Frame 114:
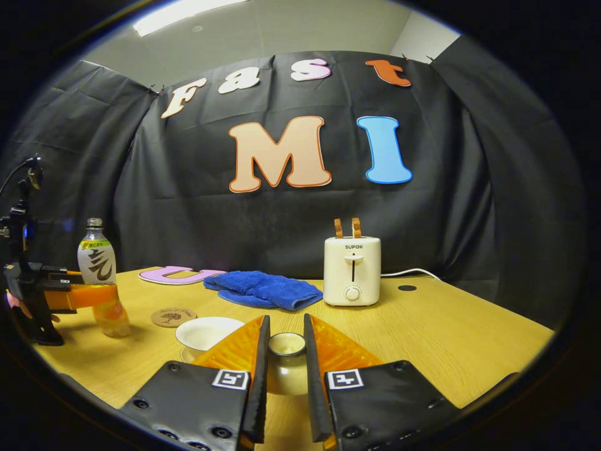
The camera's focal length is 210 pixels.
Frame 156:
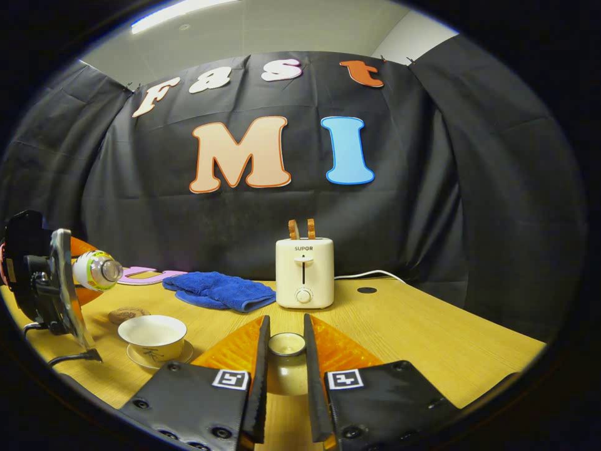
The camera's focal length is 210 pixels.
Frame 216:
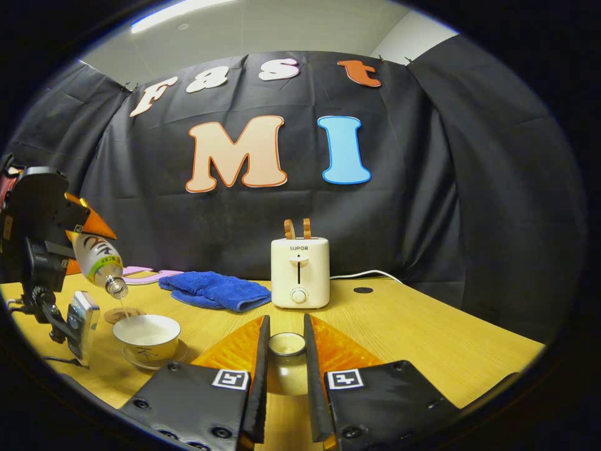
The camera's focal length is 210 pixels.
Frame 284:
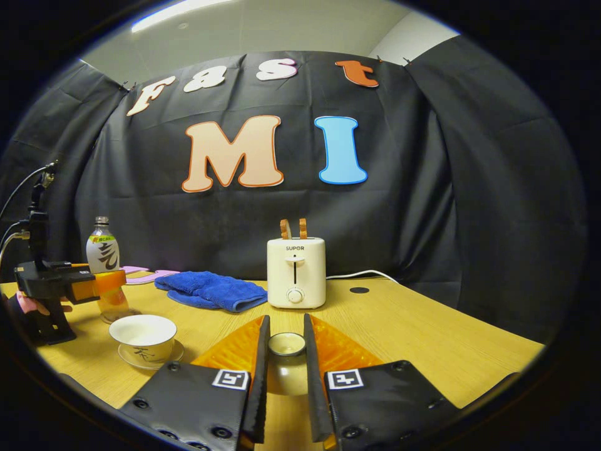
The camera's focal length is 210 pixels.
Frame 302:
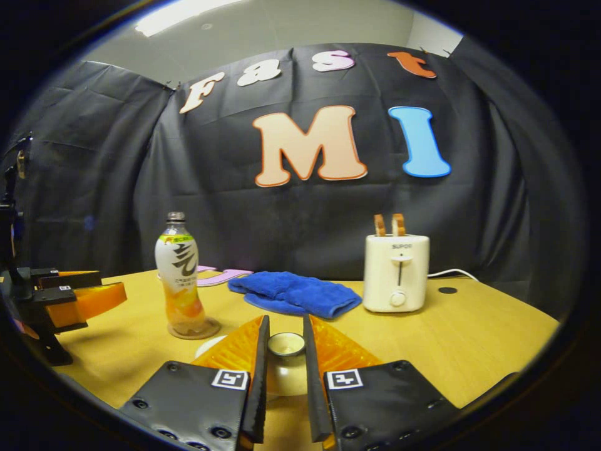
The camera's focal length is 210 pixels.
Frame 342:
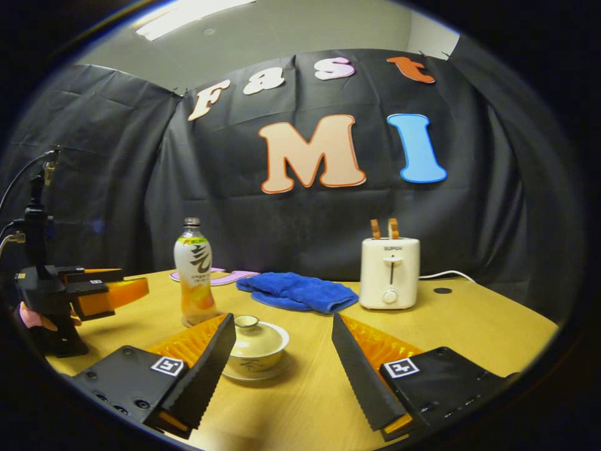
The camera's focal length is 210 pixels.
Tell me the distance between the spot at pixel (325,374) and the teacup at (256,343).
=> 10.6 cm
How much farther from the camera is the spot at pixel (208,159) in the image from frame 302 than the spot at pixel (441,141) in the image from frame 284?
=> 17.6 cm
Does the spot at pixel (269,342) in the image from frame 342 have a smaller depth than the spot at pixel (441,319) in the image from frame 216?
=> yes
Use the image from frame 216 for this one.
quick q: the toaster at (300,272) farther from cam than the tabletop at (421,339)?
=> yes
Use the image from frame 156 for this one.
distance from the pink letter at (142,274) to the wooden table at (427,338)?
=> 95.4 cm
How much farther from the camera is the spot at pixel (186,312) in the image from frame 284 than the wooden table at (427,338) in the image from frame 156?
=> 12.7 cm
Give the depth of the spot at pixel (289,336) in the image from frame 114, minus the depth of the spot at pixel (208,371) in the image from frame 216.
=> 6.0 cm
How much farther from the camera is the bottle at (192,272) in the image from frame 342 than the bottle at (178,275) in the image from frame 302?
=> 5.0 cm
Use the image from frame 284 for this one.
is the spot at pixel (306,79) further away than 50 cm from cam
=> yes
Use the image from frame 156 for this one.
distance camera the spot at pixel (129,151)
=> 71.0 cm
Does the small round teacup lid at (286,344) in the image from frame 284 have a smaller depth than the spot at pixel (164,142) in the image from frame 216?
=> yes
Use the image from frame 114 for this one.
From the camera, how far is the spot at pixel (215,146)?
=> 74.6 cm
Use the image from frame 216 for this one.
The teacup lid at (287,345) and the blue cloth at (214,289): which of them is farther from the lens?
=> the blue cloth
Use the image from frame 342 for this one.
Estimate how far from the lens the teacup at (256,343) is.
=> 17.3 cm
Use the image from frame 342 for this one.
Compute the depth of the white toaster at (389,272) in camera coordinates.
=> 37.2 cm
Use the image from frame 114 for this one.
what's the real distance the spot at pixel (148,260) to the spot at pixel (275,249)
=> 71.7 cm
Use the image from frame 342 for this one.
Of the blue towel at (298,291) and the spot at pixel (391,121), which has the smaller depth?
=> the blue towel at (298,291)
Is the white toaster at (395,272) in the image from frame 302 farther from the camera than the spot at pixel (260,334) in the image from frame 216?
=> yes
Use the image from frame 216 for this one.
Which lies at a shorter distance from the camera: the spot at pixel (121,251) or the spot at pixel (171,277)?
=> the spot at pixel (171,277)
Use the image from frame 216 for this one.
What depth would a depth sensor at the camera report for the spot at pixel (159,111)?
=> 68.3 cm
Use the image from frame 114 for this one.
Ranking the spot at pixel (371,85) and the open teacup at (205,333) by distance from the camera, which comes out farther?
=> the spot at pixel (371,85)
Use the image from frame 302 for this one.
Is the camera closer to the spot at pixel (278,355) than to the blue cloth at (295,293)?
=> yes
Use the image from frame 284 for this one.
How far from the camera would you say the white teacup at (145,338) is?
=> 14.5 cm
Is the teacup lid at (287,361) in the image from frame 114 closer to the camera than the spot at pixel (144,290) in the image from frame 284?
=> yes
